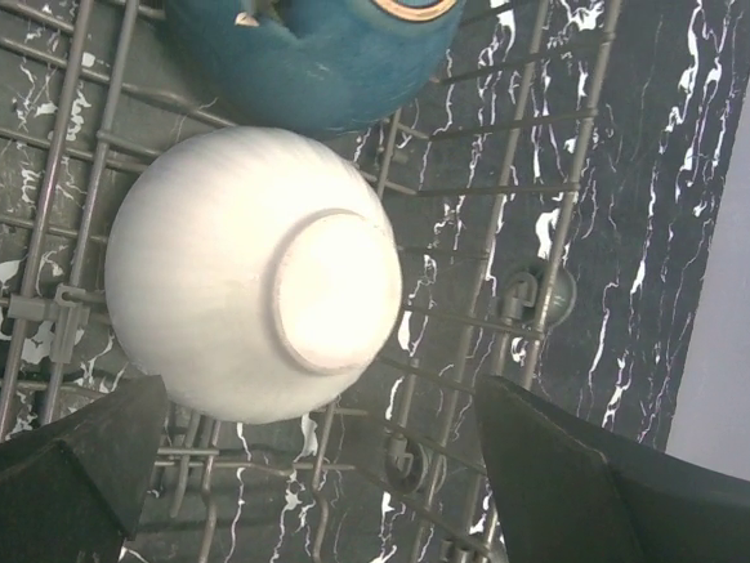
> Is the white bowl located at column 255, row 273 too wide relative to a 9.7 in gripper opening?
No
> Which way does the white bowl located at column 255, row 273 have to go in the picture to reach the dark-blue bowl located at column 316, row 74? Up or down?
Up
